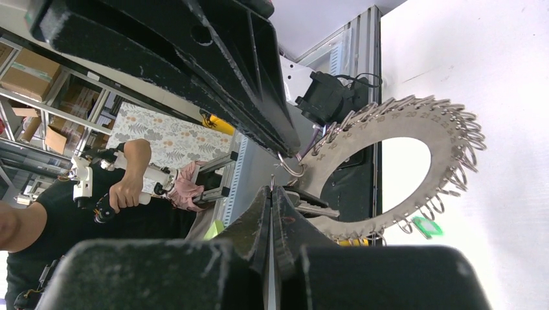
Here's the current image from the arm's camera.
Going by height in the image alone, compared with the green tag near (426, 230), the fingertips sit higher.
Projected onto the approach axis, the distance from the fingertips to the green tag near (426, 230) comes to 0.081 m.
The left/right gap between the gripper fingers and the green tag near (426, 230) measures 0.206 m to the right.
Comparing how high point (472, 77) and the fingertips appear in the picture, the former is higher.
